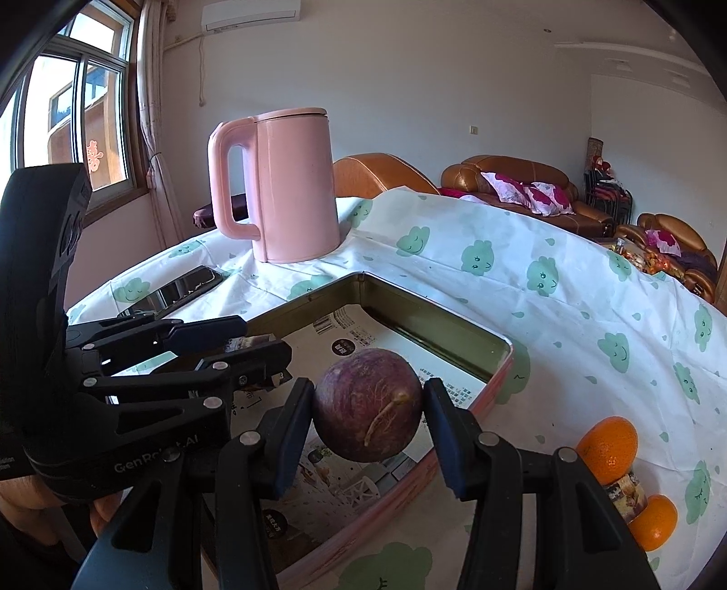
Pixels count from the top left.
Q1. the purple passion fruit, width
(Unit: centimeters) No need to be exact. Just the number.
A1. 4

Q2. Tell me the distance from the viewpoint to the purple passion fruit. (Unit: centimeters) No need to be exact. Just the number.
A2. 10

